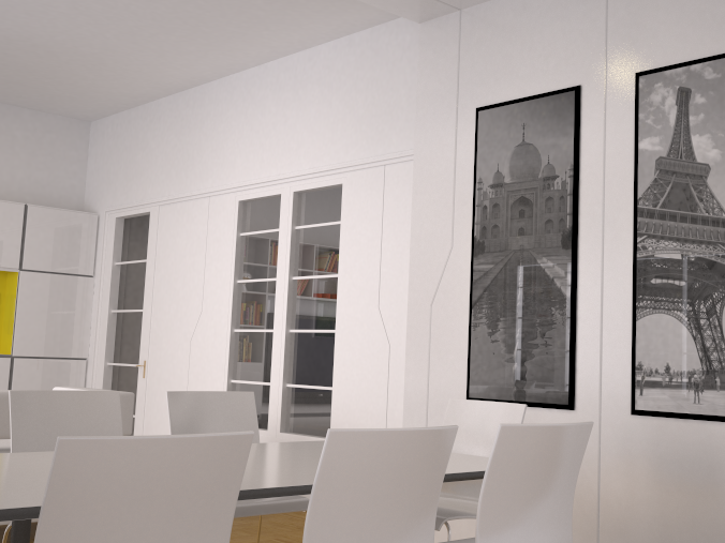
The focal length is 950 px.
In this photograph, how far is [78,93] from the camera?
30.2ft

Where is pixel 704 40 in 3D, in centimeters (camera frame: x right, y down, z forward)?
(170, -115, 460)

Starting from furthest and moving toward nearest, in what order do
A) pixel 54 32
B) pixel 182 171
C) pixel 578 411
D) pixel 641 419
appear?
pixel 182 171, pixel 54 32, pixel 578 411, pixel 641 419

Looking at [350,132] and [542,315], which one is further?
[350,132]

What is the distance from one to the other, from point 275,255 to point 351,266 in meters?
1.01

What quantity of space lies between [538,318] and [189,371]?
13.1 feet

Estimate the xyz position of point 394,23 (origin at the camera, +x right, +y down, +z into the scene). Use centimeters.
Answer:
(22, -176, 669)

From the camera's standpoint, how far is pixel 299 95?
748cm

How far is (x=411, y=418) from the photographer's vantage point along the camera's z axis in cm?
595

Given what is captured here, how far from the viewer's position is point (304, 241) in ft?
24.0

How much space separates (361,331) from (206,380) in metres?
2.01

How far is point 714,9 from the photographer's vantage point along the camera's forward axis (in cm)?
457

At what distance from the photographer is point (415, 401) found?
234 inches

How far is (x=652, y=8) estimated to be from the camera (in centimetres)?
485

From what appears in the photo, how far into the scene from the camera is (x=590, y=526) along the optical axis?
4.86 metres

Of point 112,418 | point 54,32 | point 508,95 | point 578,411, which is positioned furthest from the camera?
point 54,32

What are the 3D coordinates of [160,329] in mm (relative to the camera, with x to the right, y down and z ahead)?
(-1816, 520, 8768)

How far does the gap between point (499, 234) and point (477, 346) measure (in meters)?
0.67

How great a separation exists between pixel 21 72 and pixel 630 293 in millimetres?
6070

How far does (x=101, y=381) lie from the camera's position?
9524mm

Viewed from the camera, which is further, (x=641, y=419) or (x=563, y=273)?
(x=563, y=273)

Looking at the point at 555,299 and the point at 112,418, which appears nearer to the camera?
the point at 112,418

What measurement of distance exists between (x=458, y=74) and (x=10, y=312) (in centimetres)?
558
